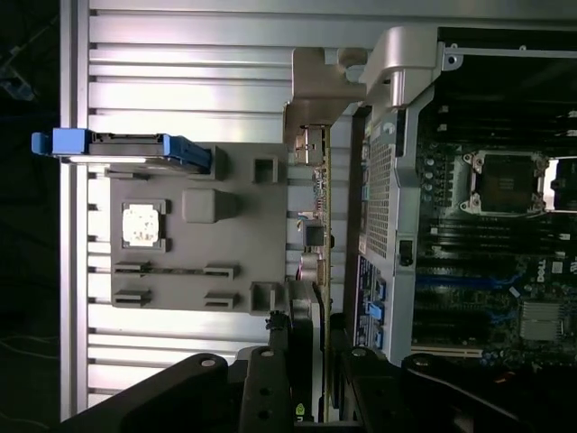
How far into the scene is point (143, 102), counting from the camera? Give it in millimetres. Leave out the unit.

440

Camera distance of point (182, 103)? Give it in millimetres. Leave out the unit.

438

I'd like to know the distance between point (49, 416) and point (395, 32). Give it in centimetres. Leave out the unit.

178.0

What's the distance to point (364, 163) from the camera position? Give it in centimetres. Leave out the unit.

40.3

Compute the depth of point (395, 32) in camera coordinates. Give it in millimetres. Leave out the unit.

262

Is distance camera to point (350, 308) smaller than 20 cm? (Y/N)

N

